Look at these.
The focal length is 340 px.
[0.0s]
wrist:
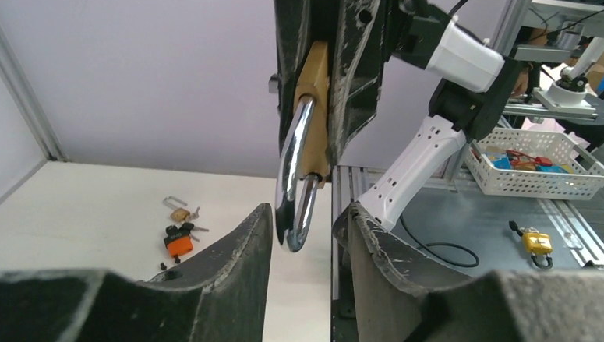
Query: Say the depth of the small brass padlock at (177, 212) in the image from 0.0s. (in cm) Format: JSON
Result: {"value_cm": 71.5}
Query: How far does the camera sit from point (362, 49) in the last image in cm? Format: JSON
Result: {"value_cm": 17.3}
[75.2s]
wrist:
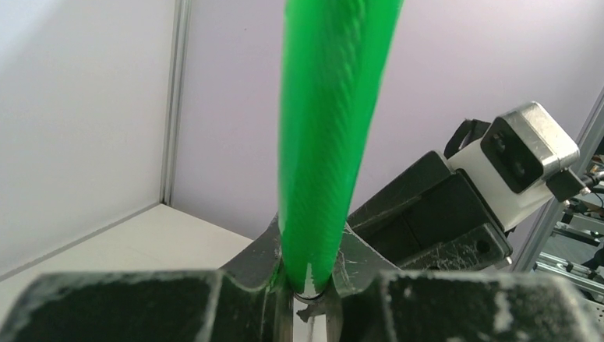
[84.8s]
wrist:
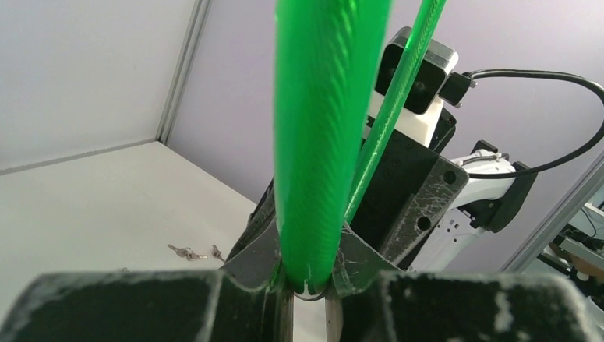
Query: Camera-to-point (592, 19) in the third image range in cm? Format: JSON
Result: {"value_cm": 64.4}
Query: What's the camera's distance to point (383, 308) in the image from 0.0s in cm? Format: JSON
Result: {"value_cm": 7.0}
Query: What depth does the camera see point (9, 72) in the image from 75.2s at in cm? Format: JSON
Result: {"value_cm": 59.6}
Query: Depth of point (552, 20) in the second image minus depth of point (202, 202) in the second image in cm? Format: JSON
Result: {"value_cm": -40.4}
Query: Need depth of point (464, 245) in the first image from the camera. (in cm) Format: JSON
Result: {"value_cm": 67.2}
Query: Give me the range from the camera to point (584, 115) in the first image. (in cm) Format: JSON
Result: {"value_cm": 107.9}
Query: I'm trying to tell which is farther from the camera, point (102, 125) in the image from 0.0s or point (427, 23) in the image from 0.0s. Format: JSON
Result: {"value": "point (102, 125) in the image from 0.0s"}
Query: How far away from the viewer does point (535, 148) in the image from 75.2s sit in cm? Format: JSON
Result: {"value_cm": 17.8}
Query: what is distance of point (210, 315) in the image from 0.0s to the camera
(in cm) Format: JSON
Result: {"value_cm": 5.7}
